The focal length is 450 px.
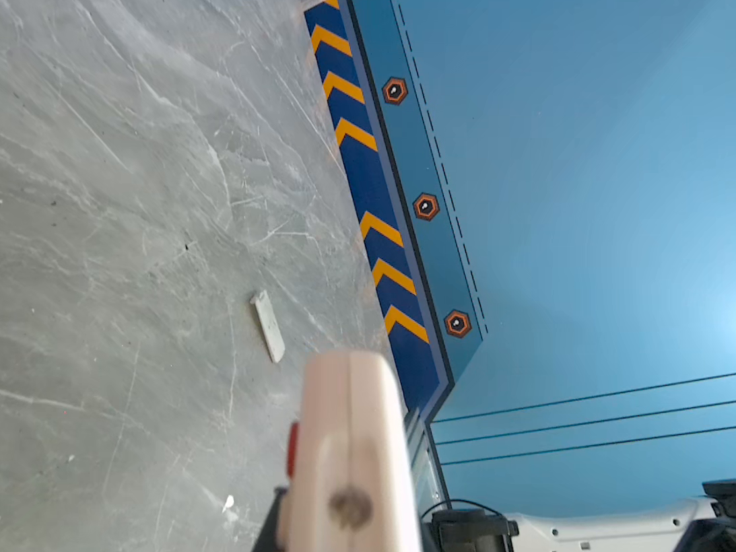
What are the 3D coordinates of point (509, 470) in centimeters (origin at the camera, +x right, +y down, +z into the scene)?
(23.7, 30.8, 80.3)

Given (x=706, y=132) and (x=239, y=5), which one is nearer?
(x=239, y=5)

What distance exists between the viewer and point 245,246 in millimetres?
408

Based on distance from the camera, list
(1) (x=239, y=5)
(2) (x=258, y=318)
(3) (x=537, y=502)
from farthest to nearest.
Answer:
1. (3) (x=537, y=502)
2. (1) (x=239, y=5)
3. (2) (x=258, y=318)

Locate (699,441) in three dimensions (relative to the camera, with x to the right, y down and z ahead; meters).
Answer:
(0.489, 0.228, 0.715)

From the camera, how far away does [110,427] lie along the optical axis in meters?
0.24

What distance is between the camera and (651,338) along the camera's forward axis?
28.20 inches

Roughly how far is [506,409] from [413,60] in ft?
1.90

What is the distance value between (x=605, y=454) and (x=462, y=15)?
70.1 cm

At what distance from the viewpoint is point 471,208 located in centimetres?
76.9

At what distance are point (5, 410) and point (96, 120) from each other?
17.0cm

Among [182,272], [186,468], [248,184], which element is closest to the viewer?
[186,468]

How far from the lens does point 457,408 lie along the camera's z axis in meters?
0.82

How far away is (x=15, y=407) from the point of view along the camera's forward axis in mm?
200

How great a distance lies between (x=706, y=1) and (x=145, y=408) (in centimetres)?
83.6

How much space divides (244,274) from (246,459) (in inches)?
5.59

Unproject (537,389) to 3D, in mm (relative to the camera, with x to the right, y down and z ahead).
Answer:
(275, 173, 773)

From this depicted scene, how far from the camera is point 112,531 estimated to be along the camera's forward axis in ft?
0.76

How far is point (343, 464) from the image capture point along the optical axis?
0.200 ft

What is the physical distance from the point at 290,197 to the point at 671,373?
61.8 cm

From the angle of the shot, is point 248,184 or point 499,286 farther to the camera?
point 499,286

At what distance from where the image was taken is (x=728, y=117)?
65.5 centimetres
